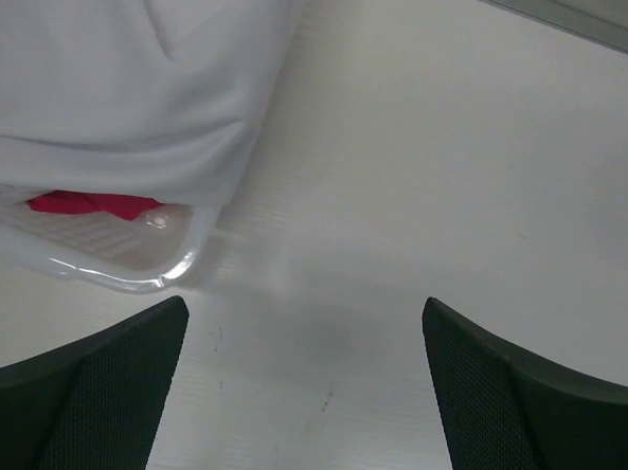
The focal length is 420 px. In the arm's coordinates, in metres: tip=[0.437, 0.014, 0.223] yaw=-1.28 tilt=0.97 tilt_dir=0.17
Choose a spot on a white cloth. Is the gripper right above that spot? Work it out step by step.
White cloth: pixel (136, 97)
Going straight down, the gripper lands at: (269, 297)
Gap right in the image ≈ -0.082 m
Gap up in the image ≈ 0.109 m
Image right, in the arm's axes = (cos(yaw), sin(yaw)) = (cos(-1.28), sin(-1.28)) = (0.287, -0.958)
Image up, in the arm's axes = (-sin(yaw), cos(yaw)) = (0.958, 0.287)
Move = gap right × image right + gap up × image up = -0.082 × (0.287, -0.958) + 0.109 × (0.958, 0.287) = (0.081, 0.110) m
New position = tip + move = (0.437, 0.014) + (0.081, 0.110) = (0.518, 0.124) m
Length of the move = √(0.081² + 0.110²) = 0.137 m
Lined up (within 0.02 m)? 0.137 ≥ 0.02, so no
